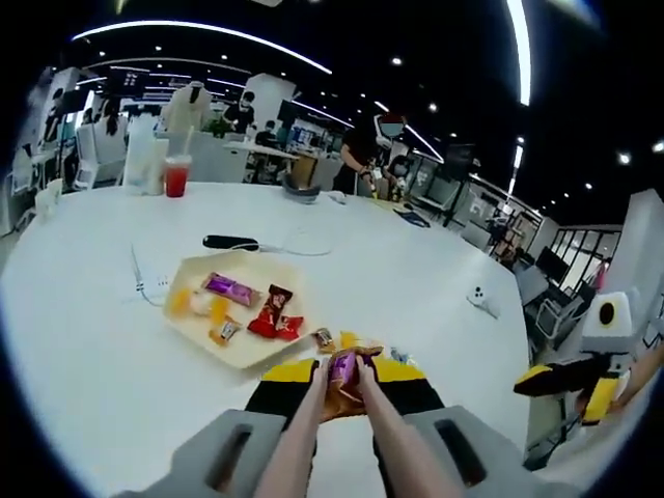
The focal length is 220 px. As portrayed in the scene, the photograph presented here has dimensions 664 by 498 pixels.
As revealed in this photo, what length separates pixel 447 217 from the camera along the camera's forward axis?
185.6 cm

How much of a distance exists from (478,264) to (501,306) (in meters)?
0.468

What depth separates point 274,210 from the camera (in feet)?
2.218

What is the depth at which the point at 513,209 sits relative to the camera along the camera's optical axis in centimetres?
423.4

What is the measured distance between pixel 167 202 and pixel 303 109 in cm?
571.8

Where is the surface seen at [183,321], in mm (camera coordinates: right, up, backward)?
(-187, -77, -207)

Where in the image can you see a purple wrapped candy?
[341, 367]

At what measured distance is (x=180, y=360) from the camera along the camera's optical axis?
0.178m

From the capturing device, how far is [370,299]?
42.4 cm

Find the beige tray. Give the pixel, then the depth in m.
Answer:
(241, 348), 0.225 m

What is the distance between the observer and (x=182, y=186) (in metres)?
0.519

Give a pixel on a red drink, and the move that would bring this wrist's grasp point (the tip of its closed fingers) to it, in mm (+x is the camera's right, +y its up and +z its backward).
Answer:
(176, 176), offset (-478, 289, -363)

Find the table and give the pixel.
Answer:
[93, 343]

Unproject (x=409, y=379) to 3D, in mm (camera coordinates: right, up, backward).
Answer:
(28, -49, -75)

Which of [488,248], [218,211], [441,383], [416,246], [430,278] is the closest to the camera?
[441,383]

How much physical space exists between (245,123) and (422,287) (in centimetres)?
391.2

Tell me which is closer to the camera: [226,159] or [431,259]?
[431,259]

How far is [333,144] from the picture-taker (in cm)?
536.3

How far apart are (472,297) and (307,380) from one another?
0.651 meters

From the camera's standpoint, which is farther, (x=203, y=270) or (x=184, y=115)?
(x=184, y=115)

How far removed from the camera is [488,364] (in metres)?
0.336

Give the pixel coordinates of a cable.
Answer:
[233, 244]
